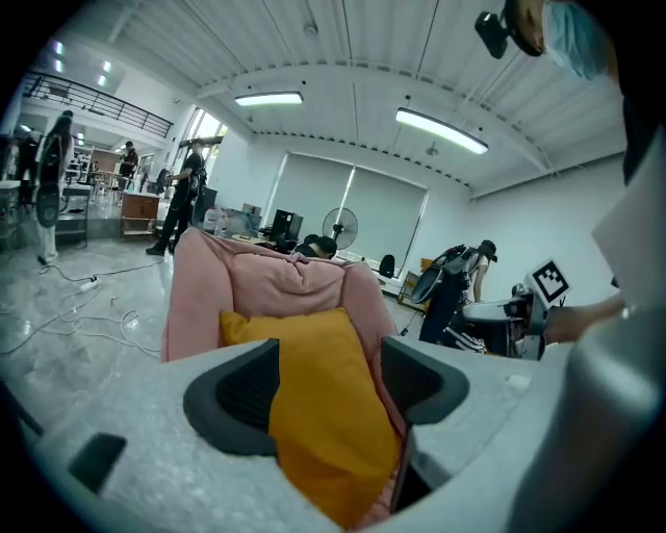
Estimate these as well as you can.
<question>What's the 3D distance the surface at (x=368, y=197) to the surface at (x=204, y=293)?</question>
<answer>11.9 ft.</answer>
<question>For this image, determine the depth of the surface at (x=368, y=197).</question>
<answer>11.0 ft.</answer>
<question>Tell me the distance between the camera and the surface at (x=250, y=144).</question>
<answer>11.1 ft.</answer>
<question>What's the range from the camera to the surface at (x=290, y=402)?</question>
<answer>0.7 ft.</answer>
